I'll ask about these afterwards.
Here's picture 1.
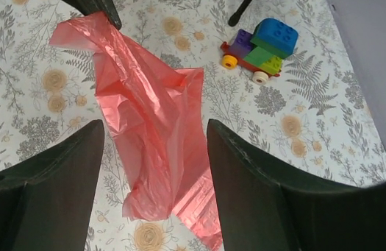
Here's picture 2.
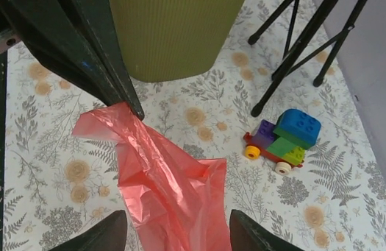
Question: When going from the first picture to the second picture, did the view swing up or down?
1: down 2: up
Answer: 2

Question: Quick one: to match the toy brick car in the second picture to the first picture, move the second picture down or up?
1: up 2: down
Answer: 1

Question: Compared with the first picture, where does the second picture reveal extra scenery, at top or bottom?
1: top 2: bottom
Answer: 1

